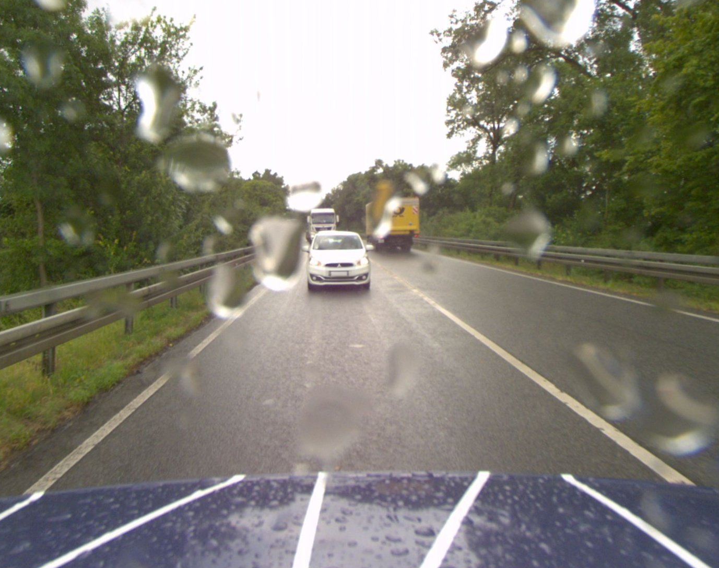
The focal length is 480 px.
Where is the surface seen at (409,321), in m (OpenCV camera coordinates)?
(0.85, 0.62, 8.50)

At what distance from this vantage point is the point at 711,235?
13.1 meters

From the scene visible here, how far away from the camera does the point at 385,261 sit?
22.8 m

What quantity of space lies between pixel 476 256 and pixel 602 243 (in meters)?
7.07

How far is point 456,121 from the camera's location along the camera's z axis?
4832 centimetres

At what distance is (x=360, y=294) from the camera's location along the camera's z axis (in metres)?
12.0

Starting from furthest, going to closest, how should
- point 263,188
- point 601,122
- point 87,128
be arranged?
point 263,188
point 601,122
point 87,128

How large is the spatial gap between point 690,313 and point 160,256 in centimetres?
1323

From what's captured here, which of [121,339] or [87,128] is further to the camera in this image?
[87,128]

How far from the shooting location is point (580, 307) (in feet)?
32.5

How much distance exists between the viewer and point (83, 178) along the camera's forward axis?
11.8 metres

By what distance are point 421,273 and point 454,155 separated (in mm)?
39455

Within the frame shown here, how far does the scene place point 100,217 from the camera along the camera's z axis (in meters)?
13.8

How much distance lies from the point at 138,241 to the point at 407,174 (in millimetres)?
50493

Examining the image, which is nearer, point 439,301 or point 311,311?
point 311,311

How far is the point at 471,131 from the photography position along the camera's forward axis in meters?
50.4

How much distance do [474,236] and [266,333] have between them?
72.6ft

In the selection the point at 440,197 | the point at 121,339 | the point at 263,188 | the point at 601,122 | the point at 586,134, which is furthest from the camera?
the point at 263,188

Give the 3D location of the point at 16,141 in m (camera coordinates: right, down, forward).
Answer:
(-8.25, -3.41, 10.56)

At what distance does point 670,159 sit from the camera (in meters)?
12.1

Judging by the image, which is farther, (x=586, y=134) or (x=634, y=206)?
(x=586, y=134)

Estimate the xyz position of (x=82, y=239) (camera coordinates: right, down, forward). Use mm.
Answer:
(-7489, -1194, 12243)

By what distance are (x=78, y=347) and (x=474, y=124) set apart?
163 feet
